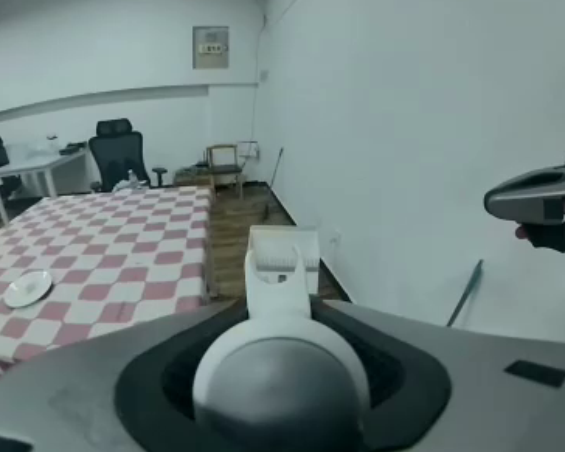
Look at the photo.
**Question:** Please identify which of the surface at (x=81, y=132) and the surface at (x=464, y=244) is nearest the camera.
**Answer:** the surface at (x=464, y=244)

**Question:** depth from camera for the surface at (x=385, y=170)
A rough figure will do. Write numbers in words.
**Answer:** thirty-nine inches

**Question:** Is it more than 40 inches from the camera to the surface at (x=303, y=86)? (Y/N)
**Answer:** Y

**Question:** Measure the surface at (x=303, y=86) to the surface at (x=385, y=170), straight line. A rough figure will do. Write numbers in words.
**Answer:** forty-three inches

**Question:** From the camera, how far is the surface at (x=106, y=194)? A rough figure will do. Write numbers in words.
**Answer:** forty-two inches

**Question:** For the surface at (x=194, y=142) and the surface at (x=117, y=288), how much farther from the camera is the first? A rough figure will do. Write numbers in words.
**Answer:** ninety-one inches

